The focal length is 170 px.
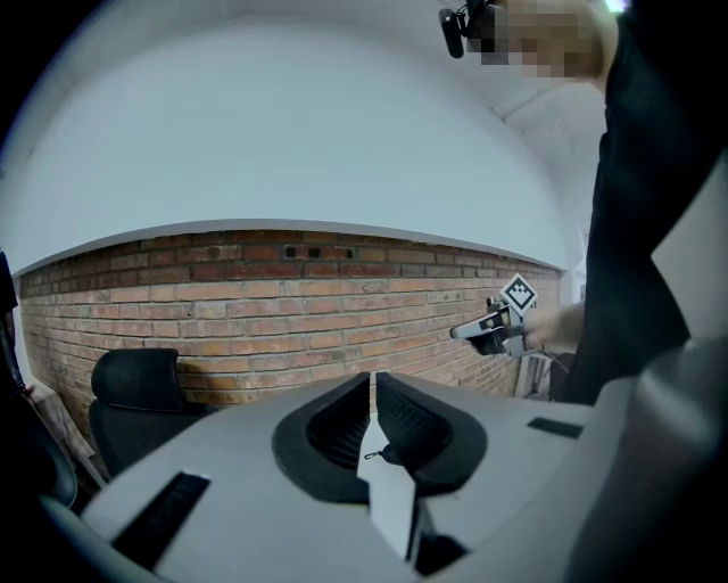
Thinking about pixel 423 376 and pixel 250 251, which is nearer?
pixel 250 251

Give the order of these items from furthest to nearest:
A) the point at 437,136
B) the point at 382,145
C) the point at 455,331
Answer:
the point at 437,136
the point at 382,145
the point at 455,331

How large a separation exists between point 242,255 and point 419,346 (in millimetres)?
740

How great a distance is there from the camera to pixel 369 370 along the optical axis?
2.007 ft

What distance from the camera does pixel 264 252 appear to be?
487mm

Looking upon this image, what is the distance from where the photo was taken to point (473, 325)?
0.313 m

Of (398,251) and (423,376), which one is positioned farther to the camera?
(423,376)

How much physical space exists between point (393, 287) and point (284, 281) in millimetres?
384

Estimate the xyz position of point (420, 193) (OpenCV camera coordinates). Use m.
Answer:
(0.185, -0.330, 0.522)

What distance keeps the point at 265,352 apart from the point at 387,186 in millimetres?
644

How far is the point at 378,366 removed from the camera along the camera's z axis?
62.6 centimetres

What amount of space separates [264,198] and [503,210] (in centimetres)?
109.1

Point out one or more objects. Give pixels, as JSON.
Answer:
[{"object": "case", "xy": [389, 456]}]

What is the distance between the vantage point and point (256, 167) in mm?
344

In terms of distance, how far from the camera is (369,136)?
454mm

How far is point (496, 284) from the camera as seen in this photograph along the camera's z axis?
91.9cm

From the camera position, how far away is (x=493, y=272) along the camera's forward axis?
0.903m

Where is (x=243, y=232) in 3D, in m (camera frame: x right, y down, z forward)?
(-0.382, -0.182, 0.461)
